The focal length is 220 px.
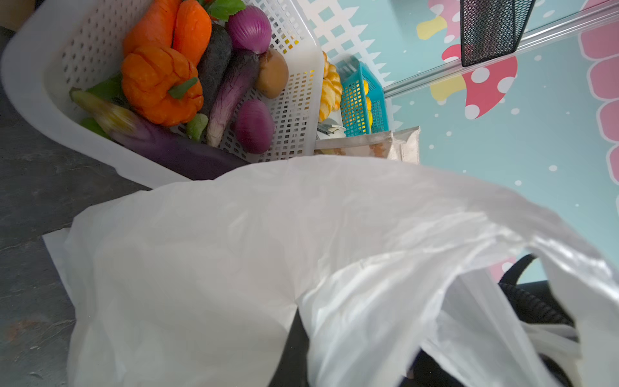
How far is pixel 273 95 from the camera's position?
38.9 centimetres

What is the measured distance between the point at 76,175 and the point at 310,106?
11.88 inches

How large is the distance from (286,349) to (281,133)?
1.116 feet

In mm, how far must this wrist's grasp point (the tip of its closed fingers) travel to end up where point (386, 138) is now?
226

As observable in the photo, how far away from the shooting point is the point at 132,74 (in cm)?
18.6

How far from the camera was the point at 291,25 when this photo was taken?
0.38m

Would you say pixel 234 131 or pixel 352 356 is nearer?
pixel 352 356

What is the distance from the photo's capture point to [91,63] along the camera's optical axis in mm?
180

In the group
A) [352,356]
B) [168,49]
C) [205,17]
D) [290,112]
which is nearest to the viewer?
[352,356]

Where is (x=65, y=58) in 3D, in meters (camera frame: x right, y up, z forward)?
(-0.164, 0.079, 0.143)

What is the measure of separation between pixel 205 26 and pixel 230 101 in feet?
0.27

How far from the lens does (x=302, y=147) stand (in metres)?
0.34

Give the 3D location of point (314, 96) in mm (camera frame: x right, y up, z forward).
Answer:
(2, 150, 382)

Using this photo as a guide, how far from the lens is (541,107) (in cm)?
62.0

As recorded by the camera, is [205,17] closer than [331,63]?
Yes

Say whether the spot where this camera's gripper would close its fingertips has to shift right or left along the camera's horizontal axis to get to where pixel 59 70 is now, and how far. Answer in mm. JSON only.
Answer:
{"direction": "left", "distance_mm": 166}

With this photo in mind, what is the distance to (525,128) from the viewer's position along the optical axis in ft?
2.08

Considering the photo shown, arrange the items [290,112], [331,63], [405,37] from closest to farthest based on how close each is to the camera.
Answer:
[290,112] → [405,37] → [331,63]

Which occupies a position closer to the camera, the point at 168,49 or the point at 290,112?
the point at 168,49

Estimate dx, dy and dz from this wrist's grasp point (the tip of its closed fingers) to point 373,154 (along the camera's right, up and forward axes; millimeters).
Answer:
(79, 90, 186)

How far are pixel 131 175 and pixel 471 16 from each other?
0.52 m

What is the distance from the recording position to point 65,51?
0.461ft

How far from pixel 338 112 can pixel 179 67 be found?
0.52m

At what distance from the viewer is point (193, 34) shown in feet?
0.85

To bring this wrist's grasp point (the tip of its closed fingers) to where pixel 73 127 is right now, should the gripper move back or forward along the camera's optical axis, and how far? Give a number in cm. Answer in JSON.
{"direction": "forward", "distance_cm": 3.4}

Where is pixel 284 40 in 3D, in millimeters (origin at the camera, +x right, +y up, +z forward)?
(-54, 253, 400)

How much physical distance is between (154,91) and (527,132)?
0.89 meters
